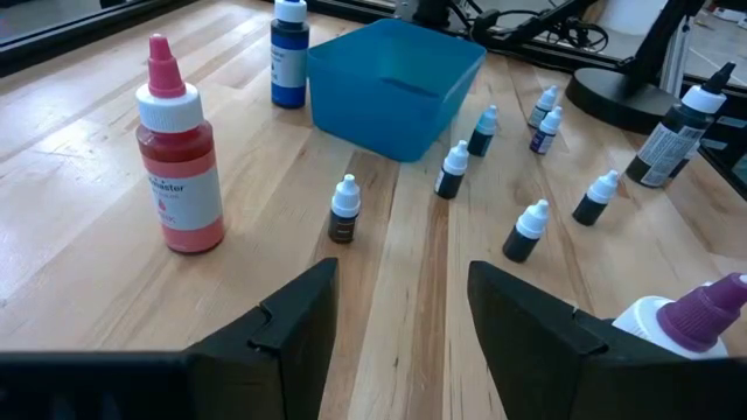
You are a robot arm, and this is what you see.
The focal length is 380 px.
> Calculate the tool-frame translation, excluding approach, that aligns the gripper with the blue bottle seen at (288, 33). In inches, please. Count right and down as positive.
(-3.4, -3.6)
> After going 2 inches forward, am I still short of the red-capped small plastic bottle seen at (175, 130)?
Yep.
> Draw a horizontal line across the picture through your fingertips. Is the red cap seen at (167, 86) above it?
Yep.
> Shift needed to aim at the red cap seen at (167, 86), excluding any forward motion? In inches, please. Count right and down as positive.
(-4.1, -2.0)
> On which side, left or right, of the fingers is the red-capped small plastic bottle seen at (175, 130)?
left
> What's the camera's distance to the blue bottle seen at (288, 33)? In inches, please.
12.9
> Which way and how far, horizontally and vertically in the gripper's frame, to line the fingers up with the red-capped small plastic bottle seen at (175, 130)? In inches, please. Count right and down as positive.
(-4.1, -1.3)
